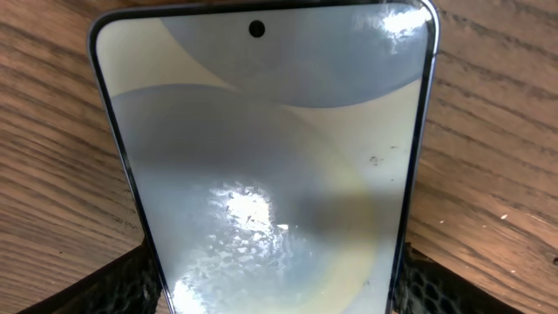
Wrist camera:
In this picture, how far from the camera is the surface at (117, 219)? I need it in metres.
0.09 metres
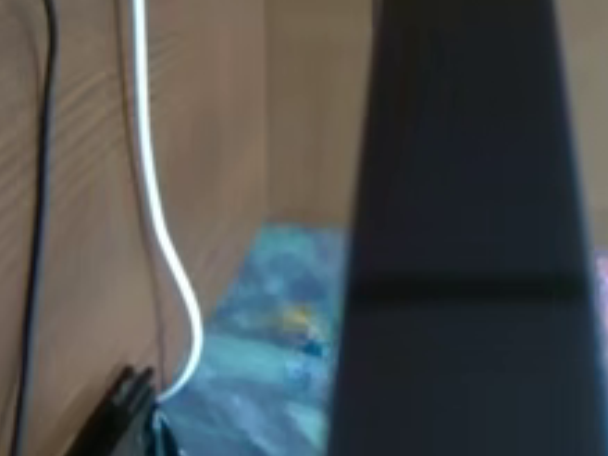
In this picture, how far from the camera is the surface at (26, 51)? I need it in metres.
0.47 metres
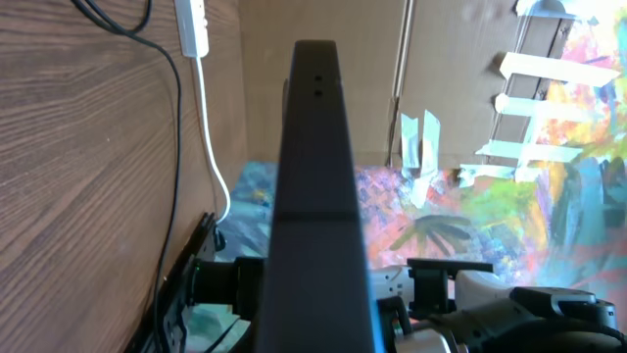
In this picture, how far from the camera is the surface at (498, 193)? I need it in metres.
1.03 metres
